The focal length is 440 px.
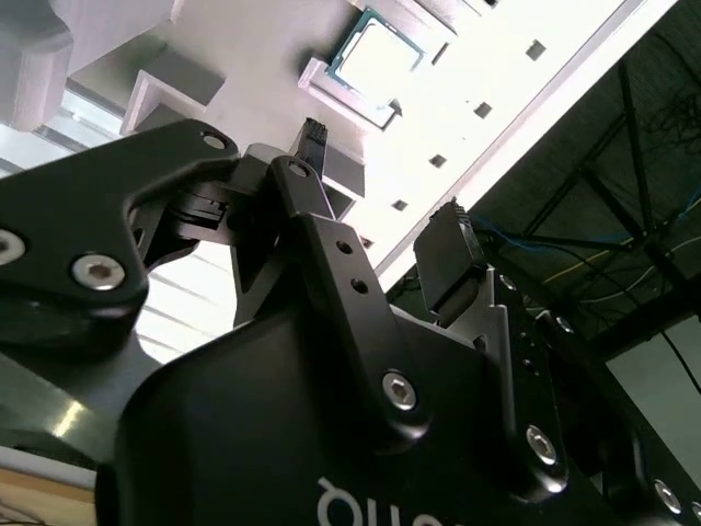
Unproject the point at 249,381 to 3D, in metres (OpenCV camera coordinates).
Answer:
(-0.015, 0.018, 0.066)

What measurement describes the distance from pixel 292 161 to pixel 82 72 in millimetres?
195

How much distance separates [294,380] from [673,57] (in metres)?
1.306

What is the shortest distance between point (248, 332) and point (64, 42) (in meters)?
0.092

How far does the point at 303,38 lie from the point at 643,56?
1.114 m

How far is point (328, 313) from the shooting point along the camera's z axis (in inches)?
3.09

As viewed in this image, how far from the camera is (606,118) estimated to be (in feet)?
3.558

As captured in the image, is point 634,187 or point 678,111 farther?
point 634,187

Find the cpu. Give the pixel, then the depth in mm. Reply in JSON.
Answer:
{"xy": [375, 57], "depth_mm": 218}

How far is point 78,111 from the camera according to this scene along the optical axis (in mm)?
258

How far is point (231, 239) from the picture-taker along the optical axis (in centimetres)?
11.2

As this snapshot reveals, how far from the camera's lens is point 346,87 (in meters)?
0.230

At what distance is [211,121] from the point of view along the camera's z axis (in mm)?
254

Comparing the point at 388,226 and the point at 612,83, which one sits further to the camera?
the point at 612,83

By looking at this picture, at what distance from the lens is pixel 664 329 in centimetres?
108.6

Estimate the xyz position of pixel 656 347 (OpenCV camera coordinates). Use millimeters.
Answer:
(801, 225, 1115)

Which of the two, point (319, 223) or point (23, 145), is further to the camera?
point (23, 145)

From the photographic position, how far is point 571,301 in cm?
147.8
